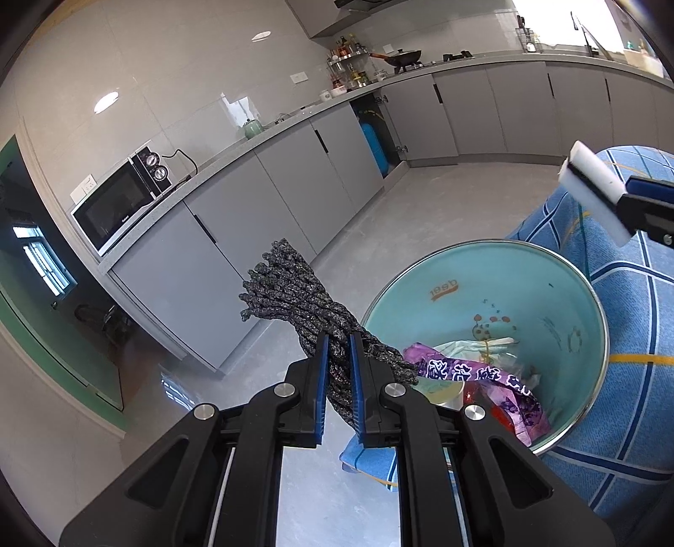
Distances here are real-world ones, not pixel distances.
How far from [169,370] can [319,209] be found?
1391 millimetres

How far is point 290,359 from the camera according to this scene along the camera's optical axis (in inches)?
40.75

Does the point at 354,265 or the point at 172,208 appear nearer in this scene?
the point at 172,208

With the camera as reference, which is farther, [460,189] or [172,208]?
[460,189]

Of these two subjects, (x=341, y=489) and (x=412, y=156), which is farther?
(x=412, y=156)

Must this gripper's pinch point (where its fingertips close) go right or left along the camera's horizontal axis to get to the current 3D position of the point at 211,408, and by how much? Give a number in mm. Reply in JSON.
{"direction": "left", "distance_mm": 37}

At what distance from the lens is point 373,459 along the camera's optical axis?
13.09 inches

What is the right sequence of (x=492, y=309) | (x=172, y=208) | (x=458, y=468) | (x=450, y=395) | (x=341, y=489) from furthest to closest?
(x=172, y=208) > (x=341, y=489) > (x=492, y=309) > (x=450, y=395) > (x=458, y=468)

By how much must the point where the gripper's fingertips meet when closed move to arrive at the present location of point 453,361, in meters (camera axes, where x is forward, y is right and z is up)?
(0.099, 0.114, -0.049)

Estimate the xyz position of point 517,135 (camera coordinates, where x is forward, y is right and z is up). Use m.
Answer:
(1.225, 1.192, 0.935)

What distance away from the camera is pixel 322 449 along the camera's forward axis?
2.251 ft

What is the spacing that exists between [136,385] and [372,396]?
2.215m

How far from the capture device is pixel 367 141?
5.547 feet

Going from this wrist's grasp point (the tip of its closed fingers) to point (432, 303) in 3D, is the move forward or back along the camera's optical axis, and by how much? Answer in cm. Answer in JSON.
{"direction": "forward", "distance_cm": 15.8}

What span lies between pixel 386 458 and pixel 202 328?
3.065 feet

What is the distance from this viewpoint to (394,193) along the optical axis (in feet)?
5.750

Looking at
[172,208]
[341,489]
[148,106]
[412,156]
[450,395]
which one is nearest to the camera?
[450,395]

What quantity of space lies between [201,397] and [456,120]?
2295mm

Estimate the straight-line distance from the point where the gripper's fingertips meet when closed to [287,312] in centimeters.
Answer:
3.2

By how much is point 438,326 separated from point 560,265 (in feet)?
0.552

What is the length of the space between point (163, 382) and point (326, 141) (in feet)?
5.850

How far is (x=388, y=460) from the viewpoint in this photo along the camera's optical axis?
12.36 inches

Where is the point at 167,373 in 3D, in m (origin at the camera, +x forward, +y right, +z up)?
(1.354, -1.123, -0.633)

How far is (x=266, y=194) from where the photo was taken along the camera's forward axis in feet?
3.644

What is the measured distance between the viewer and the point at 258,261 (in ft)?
3.751

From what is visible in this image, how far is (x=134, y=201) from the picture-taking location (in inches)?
31.15

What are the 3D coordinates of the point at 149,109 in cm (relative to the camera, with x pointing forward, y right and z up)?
(99.7, -112.6, 100.3)
